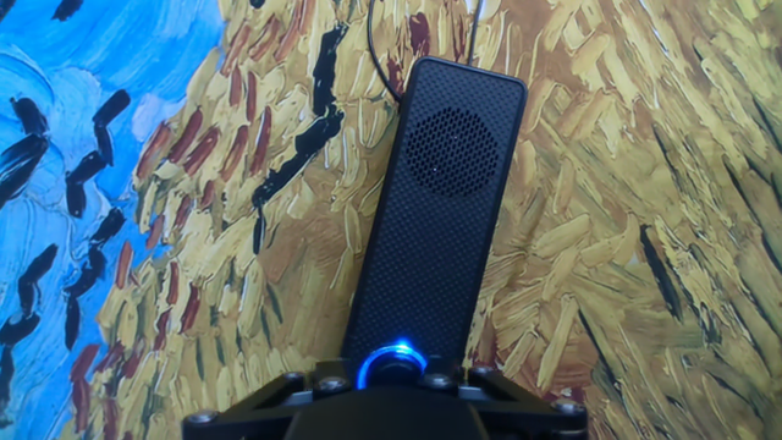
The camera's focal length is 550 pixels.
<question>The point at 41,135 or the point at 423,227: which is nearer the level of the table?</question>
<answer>The point at 41,135.</answer>
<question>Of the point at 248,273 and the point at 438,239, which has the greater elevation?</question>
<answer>The point at 438,239.</answer>
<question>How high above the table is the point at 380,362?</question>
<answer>About 6.0 centimetres.</answer>
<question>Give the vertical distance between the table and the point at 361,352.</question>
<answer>About 5.2 centimetres.</answer>
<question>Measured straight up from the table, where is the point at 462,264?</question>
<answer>About 5.5 centimetres.</answer>
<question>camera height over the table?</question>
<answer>About 31.4 centimetres.</answer>
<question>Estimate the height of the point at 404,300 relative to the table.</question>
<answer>About 5.3 centimetres.</answer>
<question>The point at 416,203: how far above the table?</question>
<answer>About 5.4 centimetres.</answer>
